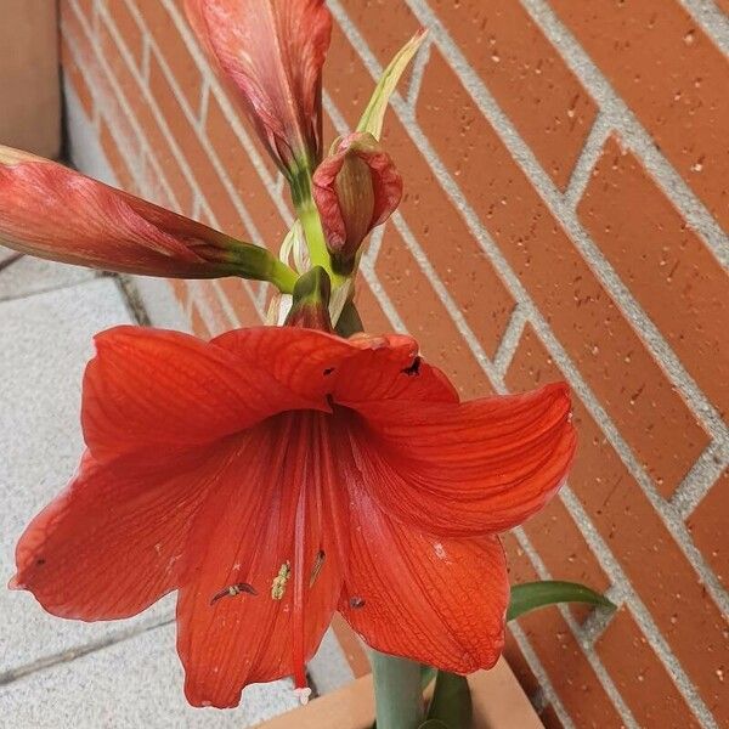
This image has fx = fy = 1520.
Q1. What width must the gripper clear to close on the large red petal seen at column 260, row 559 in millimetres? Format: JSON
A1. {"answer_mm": 47}

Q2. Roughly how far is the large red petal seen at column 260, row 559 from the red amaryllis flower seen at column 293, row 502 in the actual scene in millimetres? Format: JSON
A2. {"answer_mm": 20}

